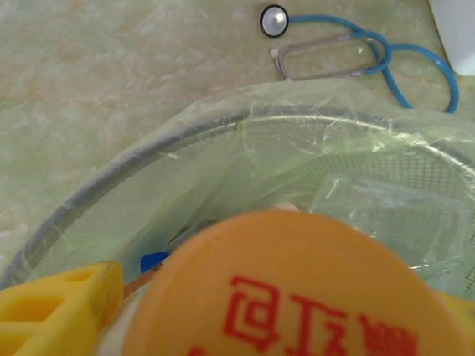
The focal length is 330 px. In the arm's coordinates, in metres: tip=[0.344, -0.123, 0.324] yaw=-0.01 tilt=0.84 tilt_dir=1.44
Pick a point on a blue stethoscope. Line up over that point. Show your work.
Blue stethoscope: at (276, 20)
Going straight down, the gripper lands at: (187, 263)
Error right in the picture ~ 0.114 m
Error up in the picture ~ 0.334 m
Picture right, in the arm's axes = (cos(yaw), sin(yaw)) = (cos(-0.01), sin(-0.01)) = (1.000, -0.010)
Picture up, in the arm's axes = (-sin(yaw), cos(yaw)) = (0.010, 1.000)
Move = error right * picture right + error up * picture up = 0.114 * (1.000, -0.010) + 0.334 * (0.010, 1.000) = (0.117, 0.333) m
Goal = tip + move = (0.344, -0.123) + (0.117, 0.333) = (0.461, 0.210) m
Distance to move = sqrt(0.117**2 + 0.333**2) = 0.353 m
Lined up before moving (within 0.02 m)? 0.353 >= 0.02, so no
